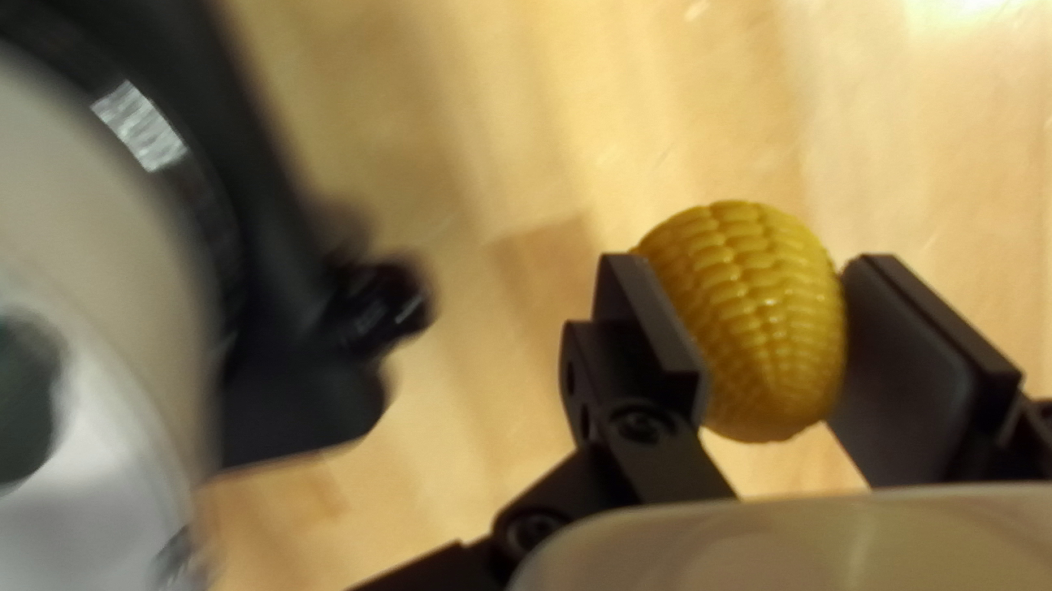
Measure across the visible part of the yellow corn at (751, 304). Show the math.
Actual span ~ 4.4 cm
Opposite edges: (709, 204), (804, 429)
Span in the image = sqrt((804 - 709)**2 + (429 - 204)**2) = 244 px
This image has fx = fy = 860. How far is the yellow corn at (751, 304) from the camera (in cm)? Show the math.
Distance from the camera = focal length * actual span / span in the image = 860 * 4.4 / 244 = 15.5 cm
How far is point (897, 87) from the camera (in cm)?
26.3
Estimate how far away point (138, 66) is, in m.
0.21
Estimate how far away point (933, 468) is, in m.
0.12
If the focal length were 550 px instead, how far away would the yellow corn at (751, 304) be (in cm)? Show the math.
Distance from the camera = focal length * actual span / span in the image = 550 * 4.4 / 244 = 9.9 cm
